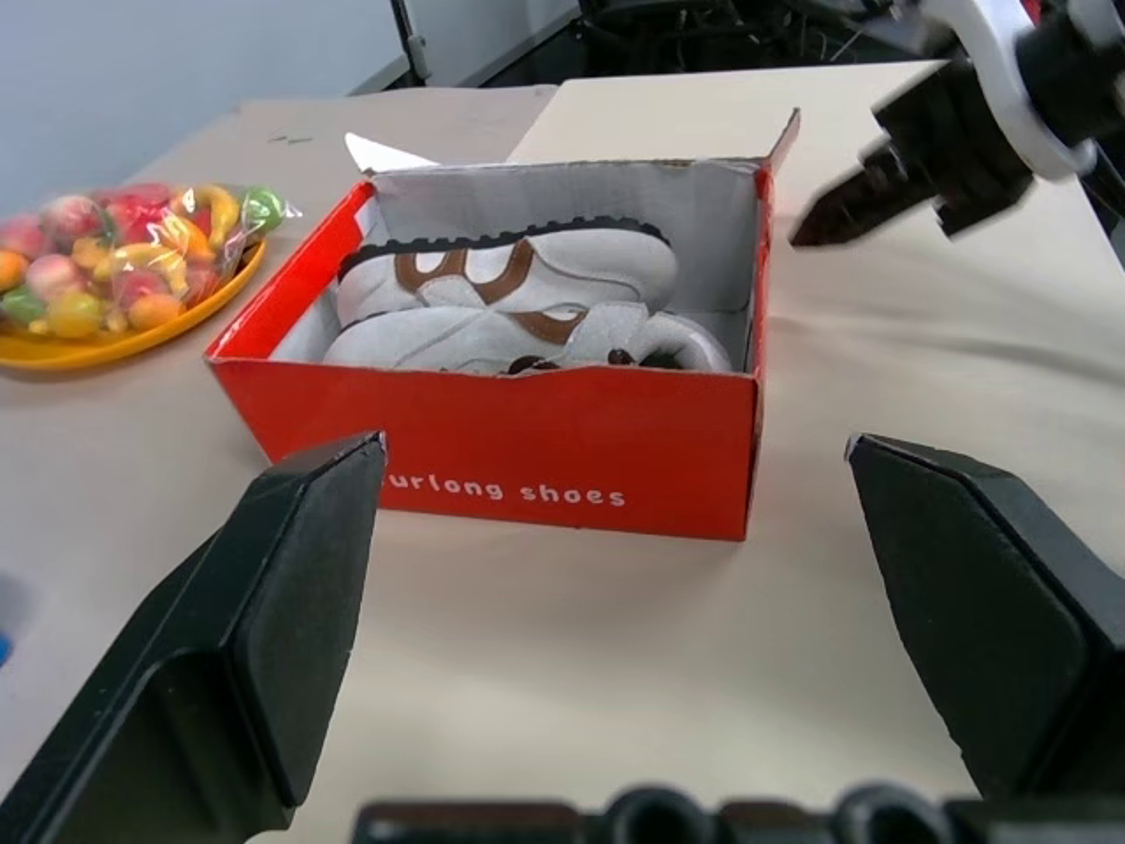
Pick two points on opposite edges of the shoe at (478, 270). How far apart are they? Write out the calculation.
Physical size ≈ 15.2 cm
Opposite edges: (340, 277), (676, 262)
Size in pixels = √((676 - 340)² + (277 - 262)²) = 336 px
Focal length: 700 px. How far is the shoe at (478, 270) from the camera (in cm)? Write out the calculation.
Distance = focal length · physical size / size in pixels = 700 · 15.2 / 336 = 31.7 cm
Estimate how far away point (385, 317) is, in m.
0.274
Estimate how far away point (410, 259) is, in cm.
30.6
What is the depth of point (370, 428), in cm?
25.2
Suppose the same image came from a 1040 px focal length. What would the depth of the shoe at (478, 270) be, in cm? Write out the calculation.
Distance = focal length · physical size / size in pixels = 1040 · 15.2 / 336 = 47.0 cm
